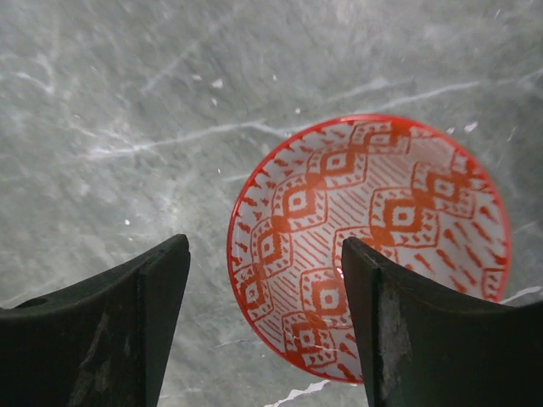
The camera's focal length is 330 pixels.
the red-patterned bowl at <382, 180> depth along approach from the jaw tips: 4 cm
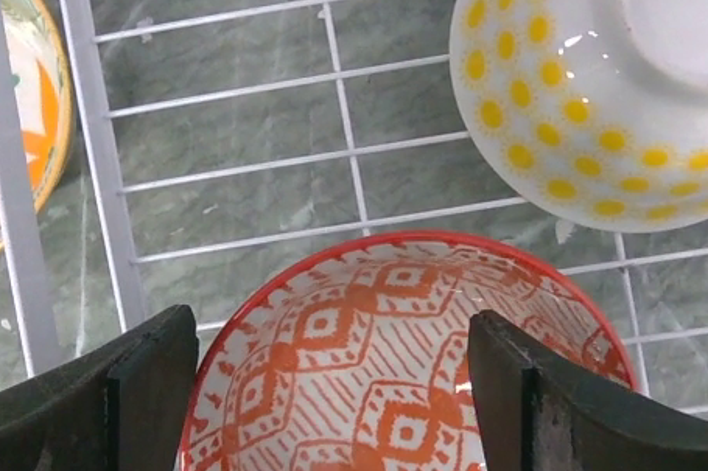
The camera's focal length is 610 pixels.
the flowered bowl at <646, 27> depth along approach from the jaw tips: 6 cm
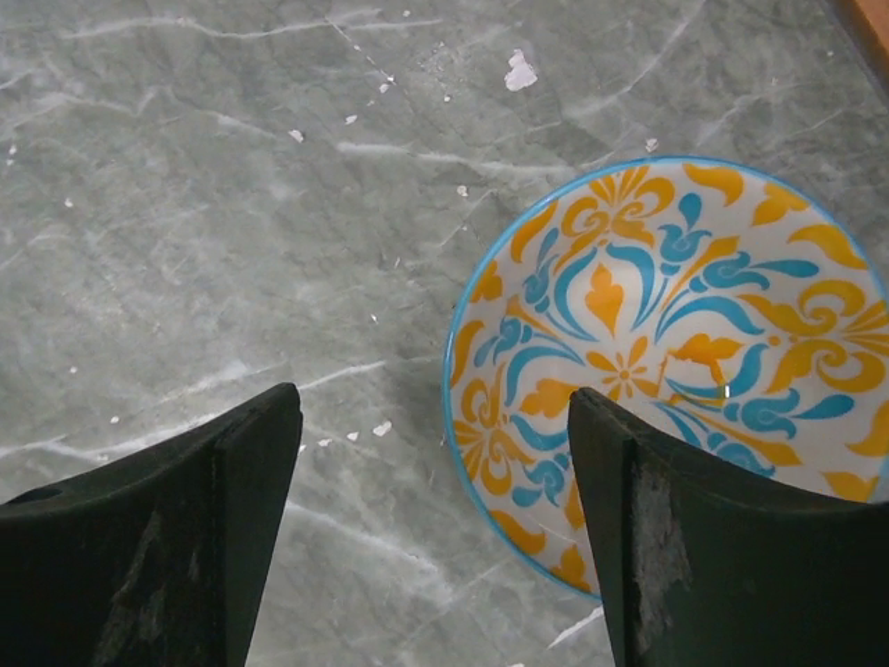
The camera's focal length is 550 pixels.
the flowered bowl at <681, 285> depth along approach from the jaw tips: 4 cm
